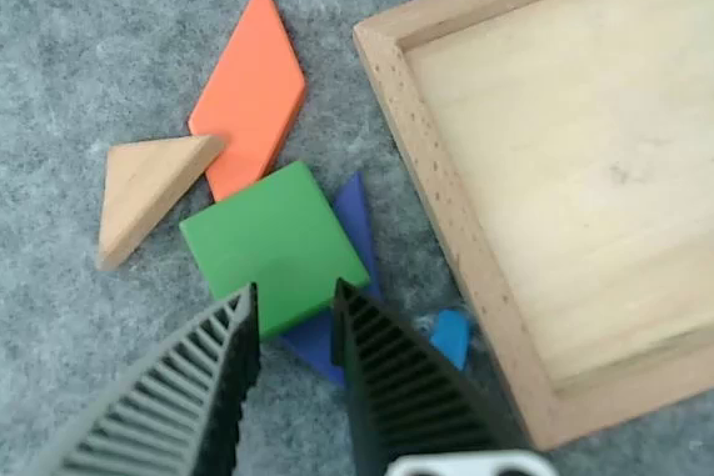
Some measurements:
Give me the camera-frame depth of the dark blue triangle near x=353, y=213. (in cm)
About 14.7 centimeters.
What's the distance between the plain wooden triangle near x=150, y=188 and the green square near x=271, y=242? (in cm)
Best guess: 4.0 centimeters.
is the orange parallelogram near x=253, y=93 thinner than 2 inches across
yes
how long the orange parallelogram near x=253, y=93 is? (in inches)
1.9 inches.
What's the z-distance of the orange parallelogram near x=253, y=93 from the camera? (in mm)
Depth: 157 millimeters.
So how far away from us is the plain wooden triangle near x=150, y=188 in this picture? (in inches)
It's 6.0 inches away.
